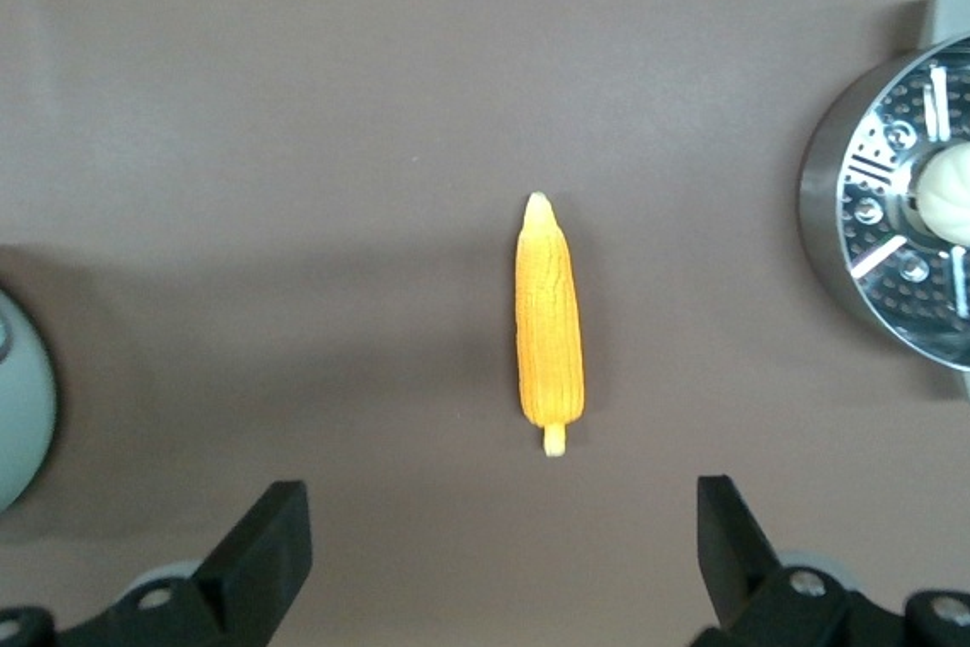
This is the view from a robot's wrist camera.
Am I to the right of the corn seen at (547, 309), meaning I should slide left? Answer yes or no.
No.
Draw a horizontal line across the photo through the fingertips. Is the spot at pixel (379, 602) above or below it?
Below.
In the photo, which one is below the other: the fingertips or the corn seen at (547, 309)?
The fingertips.
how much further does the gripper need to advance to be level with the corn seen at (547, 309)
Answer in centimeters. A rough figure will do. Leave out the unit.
33
